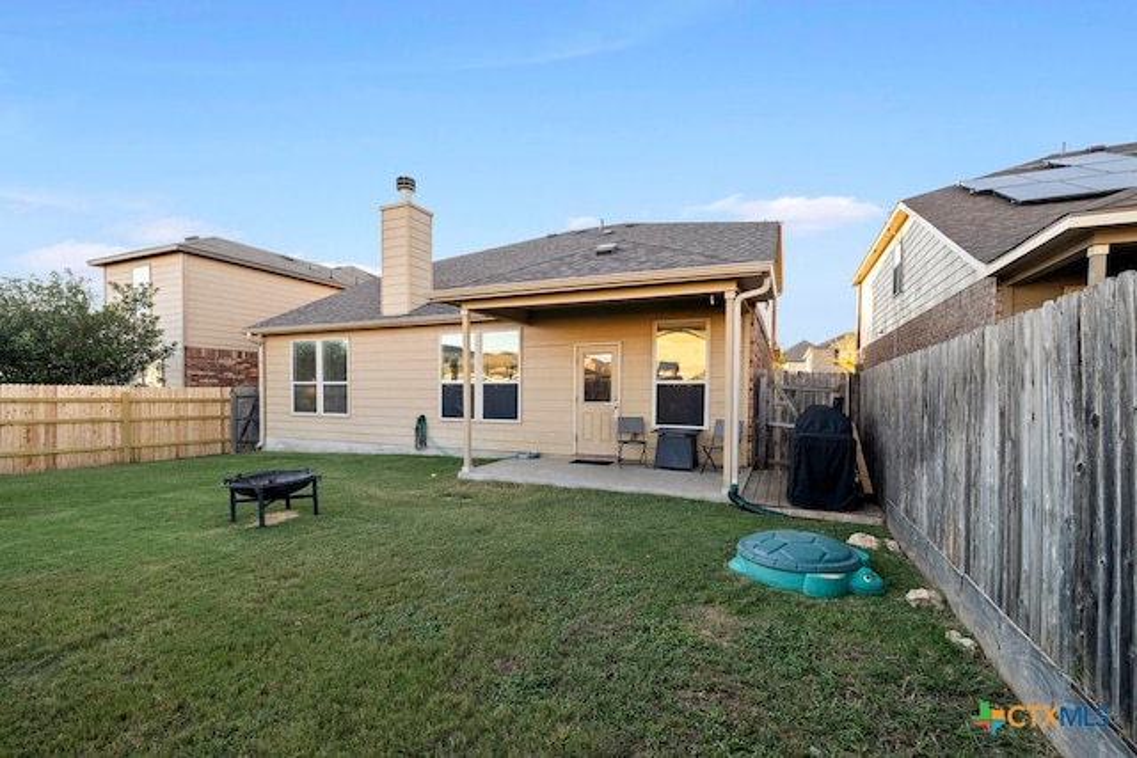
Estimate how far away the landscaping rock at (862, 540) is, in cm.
471.5
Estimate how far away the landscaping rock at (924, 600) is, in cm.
339.2
